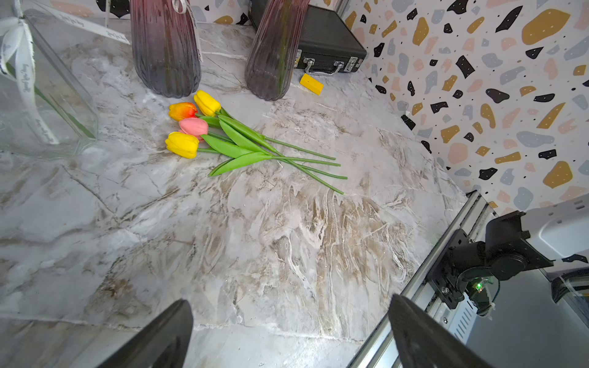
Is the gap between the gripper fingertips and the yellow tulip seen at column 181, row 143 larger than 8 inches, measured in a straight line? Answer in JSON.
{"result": true}
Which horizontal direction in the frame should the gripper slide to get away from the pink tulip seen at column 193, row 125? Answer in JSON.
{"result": "right"}
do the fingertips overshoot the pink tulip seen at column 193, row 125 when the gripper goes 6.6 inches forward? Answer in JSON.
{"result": false}
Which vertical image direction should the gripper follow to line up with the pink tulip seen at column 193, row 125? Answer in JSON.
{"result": "up"}
